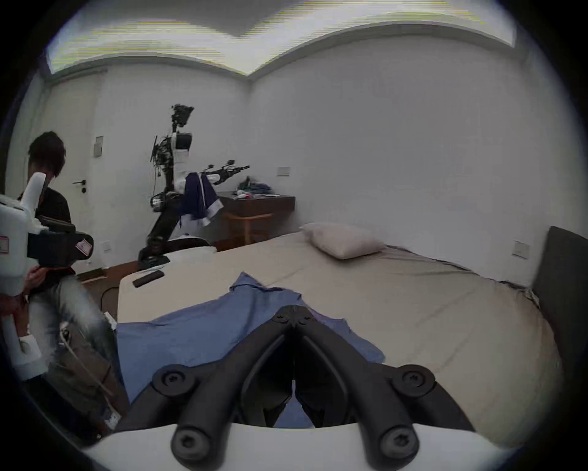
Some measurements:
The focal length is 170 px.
The point at x=406, y=216 lies at roughly 105.8 centimeters from the camera.
The point at x=192, y=340 lies at roughly 34.4 centimeters from the camera.
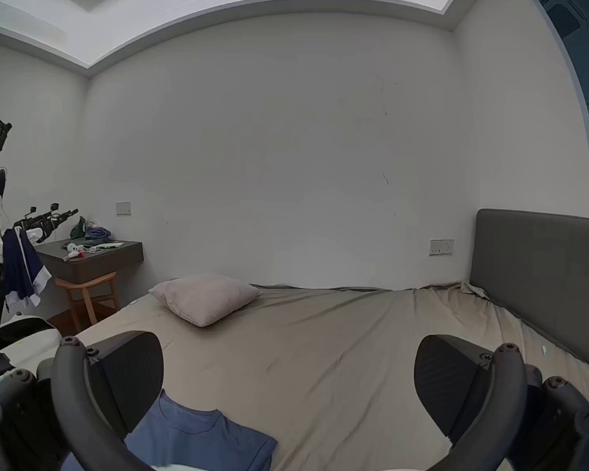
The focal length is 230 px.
The point at x=315, y=286 lies at roughly 132.3 centimeters from the camera.
The point at x=344, y=274 lies at roughly 129.4 centimeters from the camera.
